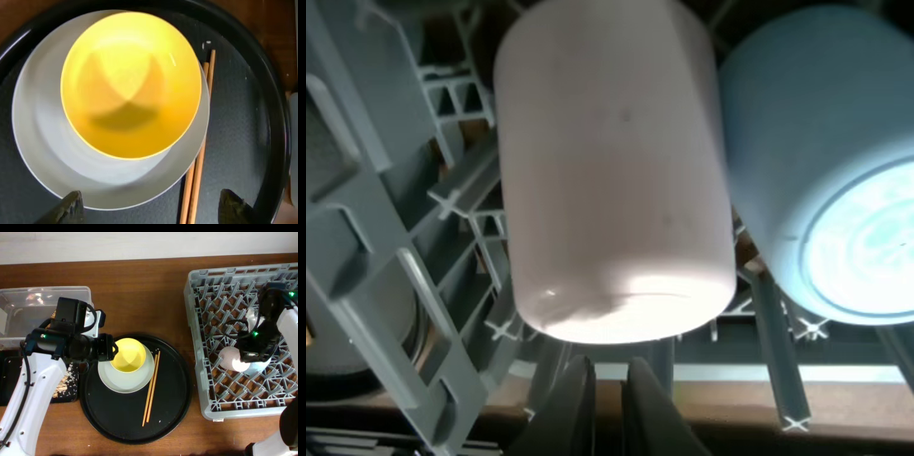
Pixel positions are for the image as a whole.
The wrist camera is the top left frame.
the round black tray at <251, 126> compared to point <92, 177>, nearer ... Point <92, 177>.
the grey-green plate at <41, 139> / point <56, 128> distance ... 1.6 centimetres.
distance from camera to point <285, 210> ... 37.9 centimetres.
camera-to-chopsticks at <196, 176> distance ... 30.8 centimetres.
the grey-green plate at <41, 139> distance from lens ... 24.3 centimetres.
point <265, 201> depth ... 34.8 centimetres.
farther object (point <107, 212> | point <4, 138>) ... Point <107, 212>.
